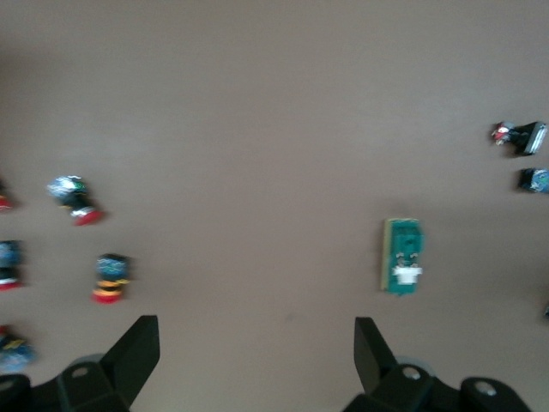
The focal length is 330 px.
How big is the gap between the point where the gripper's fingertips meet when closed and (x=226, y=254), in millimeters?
396

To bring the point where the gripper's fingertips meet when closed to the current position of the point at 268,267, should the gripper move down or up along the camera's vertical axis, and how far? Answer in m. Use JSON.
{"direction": "down", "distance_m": 0.034}

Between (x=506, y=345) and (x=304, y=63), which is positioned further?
(x=506, y=345)

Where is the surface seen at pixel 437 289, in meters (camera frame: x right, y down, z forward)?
(0.276, 0.138, 0.570)

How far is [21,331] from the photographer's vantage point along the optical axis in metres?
0.56

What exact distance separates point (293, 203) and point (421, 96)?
0.27 metres

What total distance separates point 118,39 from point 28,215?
317 millimetres

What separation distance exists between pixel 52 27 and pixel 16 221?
1.015 ft

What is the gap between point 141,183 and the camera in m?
0.54

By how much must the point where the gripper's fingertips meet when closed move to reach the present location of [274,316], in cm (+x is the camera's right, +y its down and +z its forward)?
(0.6, 12.0, 40.4)

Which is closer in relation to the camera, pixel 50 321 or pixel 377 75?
pixel 377 75

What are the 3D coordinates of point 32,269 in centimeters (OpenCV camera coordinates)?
(-40.8, 10.0, 54.8)

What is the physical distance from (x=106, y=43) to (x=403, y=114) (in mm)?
478

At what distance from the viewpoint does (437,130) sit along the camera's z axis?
0.54m

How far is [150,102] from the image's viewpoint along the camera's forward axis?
52.1 centimetres

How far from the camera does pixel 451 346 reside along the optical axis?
583 mm

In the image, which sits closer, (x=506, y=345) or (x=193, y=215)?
(x=193, y=215)

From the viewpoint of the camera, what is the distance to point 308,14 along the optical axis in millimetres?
510

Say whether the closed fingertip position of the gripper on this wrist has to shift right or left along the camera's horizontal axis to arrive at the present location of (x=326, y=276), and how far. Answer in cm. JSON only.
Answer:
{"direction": "right", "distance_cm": 9.3}

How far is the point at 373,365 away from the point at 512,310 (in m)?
0.61

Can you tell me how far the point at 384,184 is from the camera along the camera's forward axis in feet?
1.79

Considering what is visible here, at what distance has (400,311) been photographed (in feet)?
1.88

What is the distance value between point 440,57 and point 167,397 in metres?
0.73

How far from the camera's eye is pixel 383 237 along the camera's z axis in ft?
1.82

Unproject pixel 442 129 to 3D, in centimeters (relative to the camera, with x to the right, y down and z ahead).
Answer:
(26.8, -13.1, 53.8)
